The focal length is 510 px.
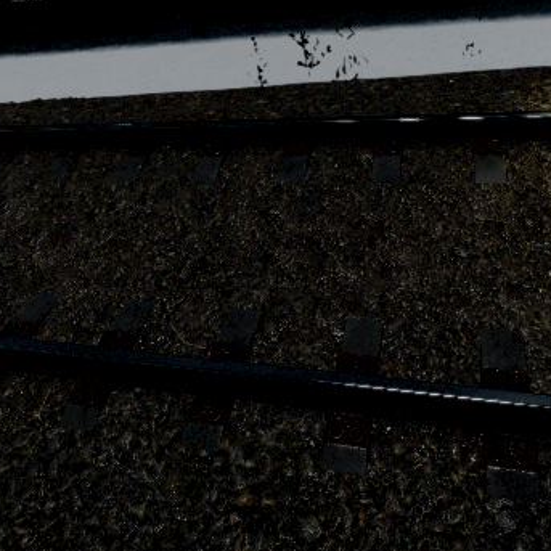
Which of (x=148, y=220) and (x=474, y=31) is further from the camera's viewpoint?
(x=474, y=31)

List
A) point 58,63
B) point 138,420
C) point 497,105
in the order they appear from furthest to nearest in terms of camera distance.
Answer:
1. point 58,63
2. point 497,105
3. point 138,420

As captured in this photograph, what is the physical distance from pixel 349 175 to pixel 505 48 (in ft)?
7.02

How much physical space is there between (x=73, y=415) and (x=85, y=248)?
1322mm

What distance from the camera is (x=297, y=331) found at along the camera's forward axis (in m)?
3.01

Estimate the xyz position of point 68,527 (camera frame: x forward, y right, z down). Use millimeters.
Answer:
(2736, -965, 1153)

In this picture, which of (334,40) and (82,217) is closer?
(82,217)

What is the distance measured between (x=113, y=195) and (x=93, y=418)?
6.25ft

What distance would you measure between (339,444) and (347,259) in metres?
1.14

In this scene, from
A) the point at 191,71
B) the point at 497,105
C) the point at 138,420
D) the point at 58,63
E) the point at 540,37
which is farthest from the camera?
the point at 58,63

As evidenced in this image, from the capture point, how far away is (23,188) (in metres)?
4.54

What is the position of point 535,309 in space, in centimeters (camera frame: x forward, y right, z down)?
(275, 140, 17)

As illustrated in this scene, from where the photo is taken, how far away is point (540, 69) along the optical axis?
13.6ft

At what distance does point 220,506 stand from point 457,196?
7.48ft

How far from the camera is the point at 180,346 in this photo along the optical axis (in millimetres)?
3138

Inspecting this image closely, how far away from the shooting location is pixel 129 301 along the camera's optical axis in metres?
3.45

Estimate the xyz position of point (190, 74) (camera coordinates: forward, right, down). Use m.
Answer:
(5.28, -0.91, -2.16)

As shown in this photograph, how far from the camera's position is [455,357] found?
8.84 ft

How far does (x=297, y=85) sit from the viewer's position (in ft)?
15.7

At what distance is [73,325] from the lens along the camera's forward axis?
343 centimetres

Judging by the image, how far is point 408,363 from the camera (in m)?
2.73

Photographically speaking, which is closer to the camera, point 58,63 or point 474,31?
point 474,31

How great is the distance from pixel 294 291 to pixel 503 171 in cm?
166
